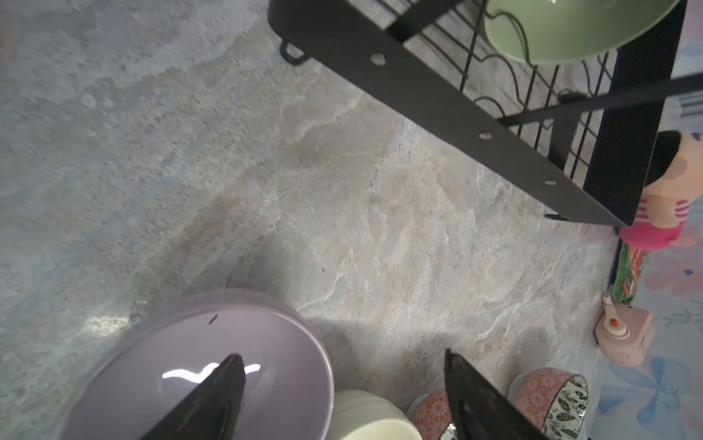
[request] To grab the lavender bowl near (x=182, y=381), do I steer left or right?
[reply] left
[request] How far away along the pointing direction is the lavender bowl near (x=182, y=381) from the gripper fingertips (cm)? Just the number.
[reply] 3.7
